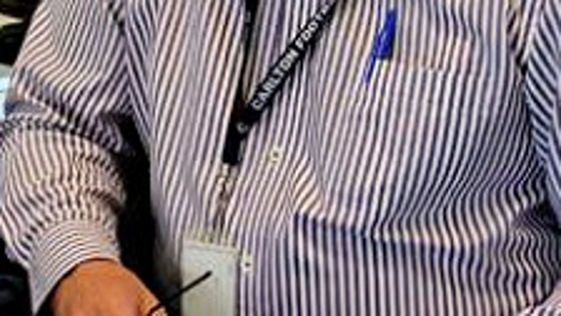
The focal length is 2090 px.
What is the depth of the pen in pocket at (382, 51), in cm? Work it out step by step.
Opposite edges: (394, 9), (371, 82)
Real size ≈ 7.4 cm
Size in the image = sqrt((394 - 371)^2 + (82 - 9)^2) = 77 px
Distance = focal length * real size / size in the image = 2090 * 7.4 / 77 = 200.9 cm
